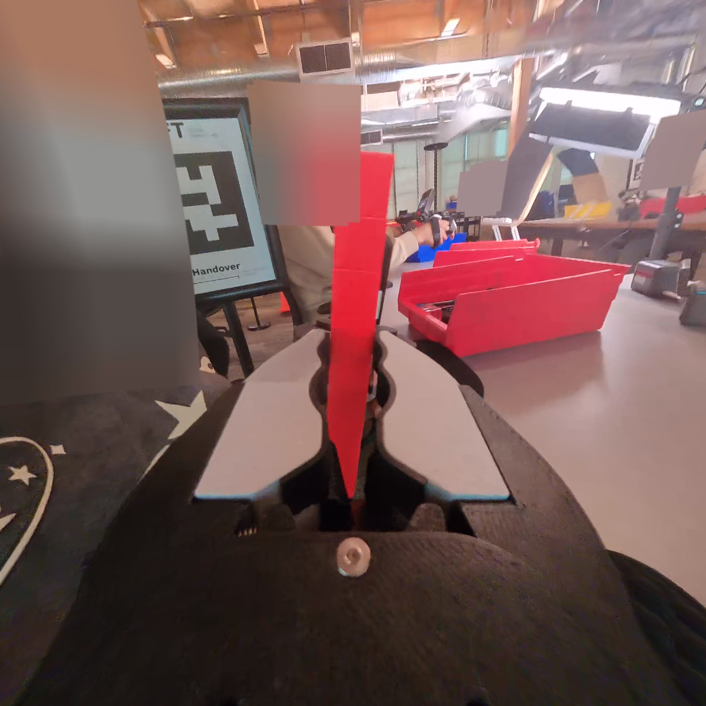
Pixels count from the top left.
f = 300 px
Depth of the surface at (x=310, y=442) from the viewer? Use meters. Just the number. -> 0.075
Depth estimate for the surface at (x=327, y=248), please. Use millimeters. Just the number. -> 999
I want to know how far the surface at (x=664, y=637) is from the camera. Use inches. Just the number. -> 5.5
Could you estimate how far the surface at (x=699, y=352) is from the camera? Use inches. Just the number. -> 15.6
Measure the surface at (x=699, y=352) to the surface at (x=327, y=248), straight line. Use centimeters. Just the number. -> 88.9
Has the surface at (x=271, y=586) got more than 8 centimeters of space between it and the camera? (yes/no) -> no
